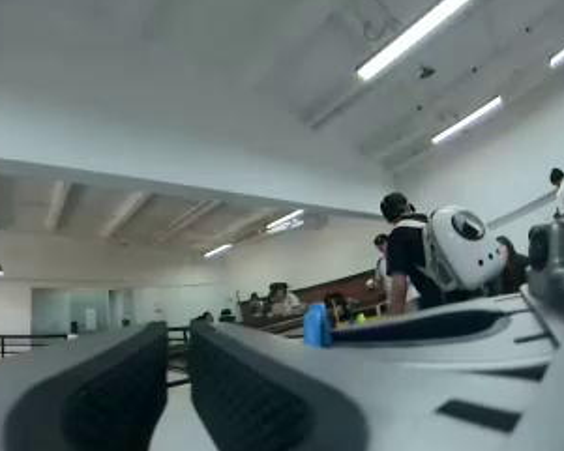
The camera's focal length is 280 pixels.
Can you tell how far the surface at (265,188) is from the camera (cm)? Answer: 289.9cm.
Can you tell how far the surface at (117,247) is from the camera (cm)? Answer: 639.3cm.
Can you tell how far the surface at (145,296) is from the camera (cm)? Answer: 617.7cm.
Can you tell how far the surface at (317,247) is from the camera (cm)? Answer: 764.0cm.
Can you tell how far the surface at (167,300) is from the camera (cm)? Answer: 656.3cm.
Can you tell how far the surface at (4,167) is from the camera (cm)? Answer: 115.1cm.
